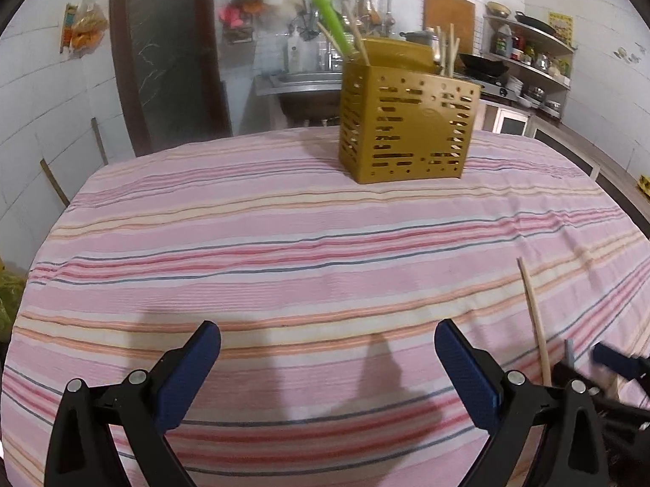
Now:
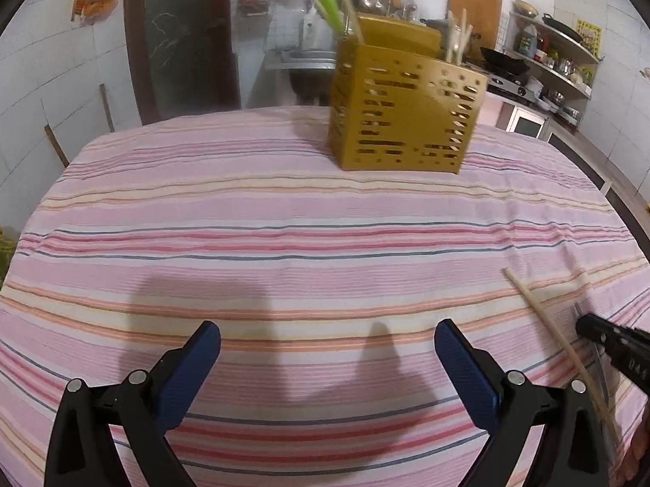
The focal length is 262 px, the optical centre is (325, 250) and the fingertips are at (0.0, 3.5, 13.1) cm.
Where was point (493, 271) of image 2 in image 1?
[507, 259]
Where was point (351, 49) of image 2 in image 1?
[359, 71]
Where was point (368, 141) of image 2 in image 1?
[381, 155]
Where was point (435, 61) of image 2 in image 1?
[435, 76]
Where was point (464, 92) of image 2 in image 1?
[461, 102]
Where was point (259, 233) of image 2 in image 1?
[293, 246]
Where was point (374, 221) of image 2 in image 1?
[399, 226]
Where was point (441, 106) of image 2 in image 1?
[442, 117]
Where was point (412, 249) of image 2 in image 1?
[435, 247]
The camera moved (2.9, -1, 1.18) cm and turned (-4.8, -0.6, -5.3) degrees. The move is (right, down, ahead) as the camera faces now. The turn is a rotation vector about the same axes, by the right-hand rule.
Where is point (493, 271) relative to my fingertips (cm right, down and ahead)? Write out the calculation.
Same point in image 1: (507, 259)
Lens distortion: too large to triangulate
Depth ≈ 18.4 cm
Right of the camera ≈ 13.9 cm
Down from the camera ≈ 1.8 cm
Offset = (right, down, depth) − fingertips = (13.9, 1.8, 18.4) − (0.0, 3.5, 13.1) = (13.9, -1.7, 5.3) cm
Would closing now pinch that exact spot? no
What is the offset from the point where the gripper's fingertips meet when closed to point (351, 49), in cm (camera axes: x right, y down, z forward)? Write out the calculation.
Same point in image 1: (359, 71)
Lens distortion: too large to triangulate
Depth ≈ 17.9 cm
Right of the camera ≈ 2.2 cm
Down from the camera ≈ -17.6 cm
Offset = (right, down, depth) − fingertips = (2.2, -17.6, 17.9) − (0.0, 3.5, 13.1) = (2.2, -21.1, 4.8) cm
Would closing now pinch that exact spot? no
